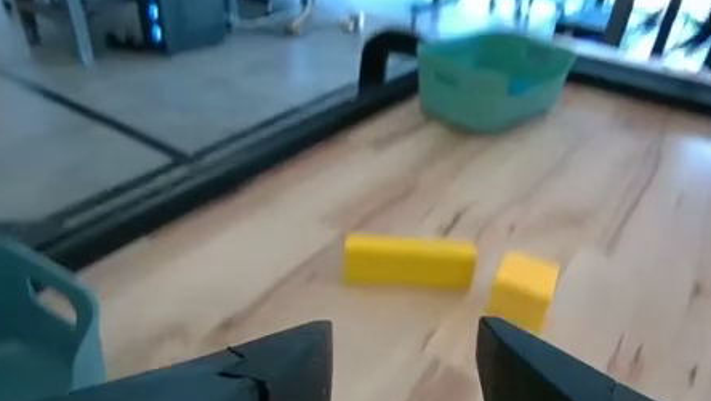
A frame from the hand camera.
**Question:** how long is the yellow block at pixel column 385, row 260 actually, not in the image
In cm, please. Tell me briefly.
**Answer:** 7.5 cm or so.

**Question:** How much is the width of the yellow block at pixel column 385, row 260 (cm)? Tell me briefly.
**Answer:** About 2.7 cm.

